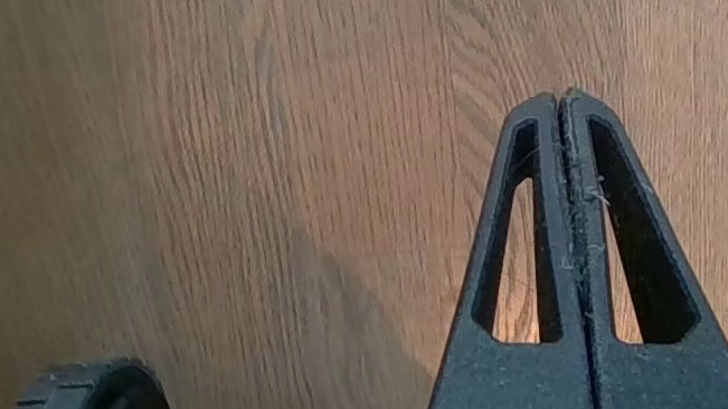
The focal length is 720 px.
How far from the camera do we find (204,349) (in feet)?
2.029

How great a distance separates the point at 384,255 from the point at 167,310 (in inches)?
7.13

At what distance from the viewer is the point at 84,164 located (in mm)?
593

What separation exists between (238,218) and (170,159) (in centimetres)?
6.7

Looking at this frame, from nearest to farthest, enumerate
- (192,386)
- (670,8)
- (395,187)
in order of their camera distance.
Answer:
(670,8) → (395,187) → (192,386)

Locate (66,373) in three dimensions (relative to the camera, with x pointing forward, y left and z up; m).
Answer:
(0.563, 0.203, -0.117)

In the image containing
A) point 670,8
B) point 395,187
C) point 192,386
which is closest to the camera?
point 670,8

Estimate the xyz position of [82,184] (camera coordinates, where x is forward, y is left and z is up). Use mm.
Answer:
(598, 210, 17)

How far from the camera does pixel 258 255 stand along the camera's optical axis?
1.918ft

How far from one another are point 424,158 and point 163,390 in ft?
0.949

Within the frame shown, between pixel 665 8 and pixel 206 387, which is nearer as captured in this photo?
pixel 665 8

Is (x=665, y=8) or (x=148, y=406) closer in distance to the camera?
(x=665, y=8)

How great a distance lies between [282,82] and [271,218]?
106mm

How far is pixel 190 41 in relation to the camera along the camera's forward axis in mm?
547

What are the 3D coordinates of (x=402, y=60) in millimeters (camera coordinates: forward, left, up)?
(517, -28, 104)

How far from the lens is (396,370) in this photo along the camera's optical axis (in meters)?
0.588

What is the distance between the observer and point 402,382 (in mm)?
589

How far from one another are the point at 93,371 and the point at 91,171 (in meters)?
0.148

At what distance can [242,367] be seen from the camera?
0.616 metres

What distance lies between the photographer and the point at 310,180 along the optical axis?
1.831 feet

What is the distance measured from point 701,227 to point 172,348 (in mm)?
426

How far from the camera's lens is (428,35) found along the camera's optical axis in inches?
19.96

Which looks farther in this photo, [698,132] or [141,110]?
[141,110]
